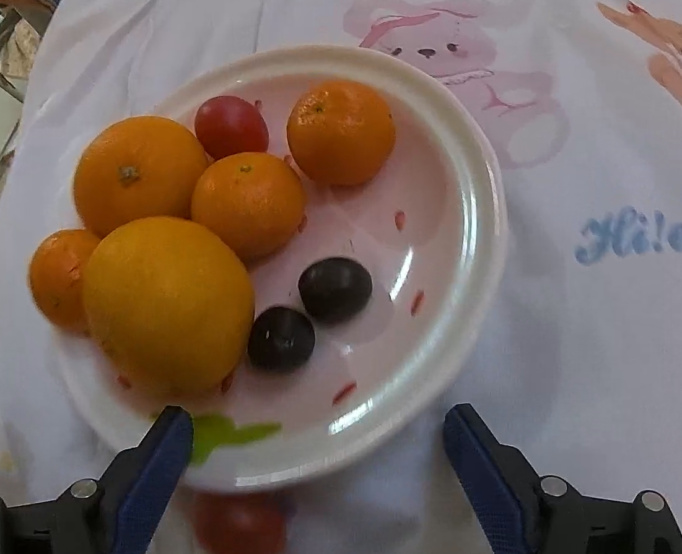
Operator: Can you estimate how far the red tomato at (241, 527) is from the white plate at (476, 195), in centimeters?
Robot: about 13cm
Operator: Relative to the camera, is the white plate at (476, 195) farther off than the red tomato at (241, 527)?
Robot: yes
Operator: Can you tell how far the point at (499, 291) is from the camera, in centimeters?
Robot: about 12cm
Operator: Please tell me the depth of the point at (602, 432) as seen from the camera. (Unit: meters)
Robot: about 0.09m
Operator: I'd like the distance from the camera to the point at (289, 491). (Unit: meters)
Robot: about 0.11m
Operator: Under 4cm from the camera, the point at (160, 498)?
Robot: no
